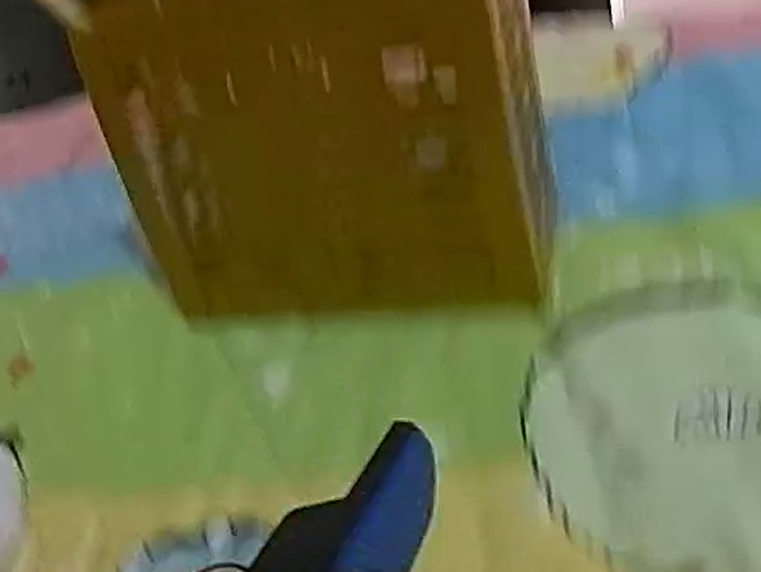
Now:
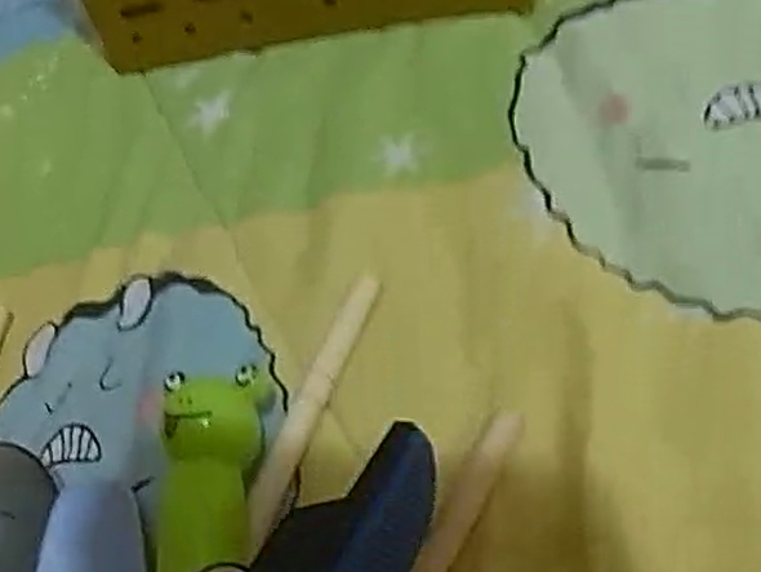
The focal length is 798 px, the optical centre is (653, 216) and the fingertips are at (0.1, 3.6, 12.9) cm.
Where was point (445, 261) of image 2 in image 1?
[470, 538]
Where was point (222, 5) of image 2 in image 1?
[279, 273]
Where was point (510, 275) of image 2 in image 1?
[519, 554]
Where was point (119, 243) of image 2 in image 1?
[200, 484]
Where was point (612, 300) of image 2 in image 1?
out of view
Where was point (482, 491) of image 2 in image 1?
out of view
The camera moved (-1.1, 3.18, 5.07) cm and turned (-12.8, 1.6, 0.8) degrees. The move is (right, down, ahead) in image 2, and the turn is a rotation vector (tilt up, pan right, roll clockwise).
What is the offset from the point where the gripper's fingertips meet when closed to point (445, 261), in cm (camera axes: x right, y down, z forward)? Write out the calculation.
Match in image 1: (470, 538)
Lens distortion: too large to triangulate
Estimated depth: about 15.9 cm
Right of the camera = (x - centre x) * depth / focal length = (445 - 653) * 15.9 / 798 = -4.1 cm
Down from the camera = (y - centre y) * depth / focal length = (261 - 216) * 15.9 / 798 = 0.9 cm
Offset = (right, down, depth) - fingertips = (-4.1, 0.9, 15.9) - (0.1, 3.6, 12.9) = (-4.2, -2.7, 3.0) cm
Between the fingers? no
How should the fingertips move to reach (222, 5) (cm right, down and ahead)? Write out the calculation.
Match in image 1: (279, 273)
Lens distortion: too large to triangulate
Estimated depth: about 21.2 cm
Right of the camera: about -13.2 cm
Down from the camera: about -6.4 cm
Offset = (right, down, depth) - fingertips = (-13.2, -6.4, 21.2) - (0.1, 3.6, 12.9) = (-13.3, -10.0, 8.3) cm
Between the fingers? no
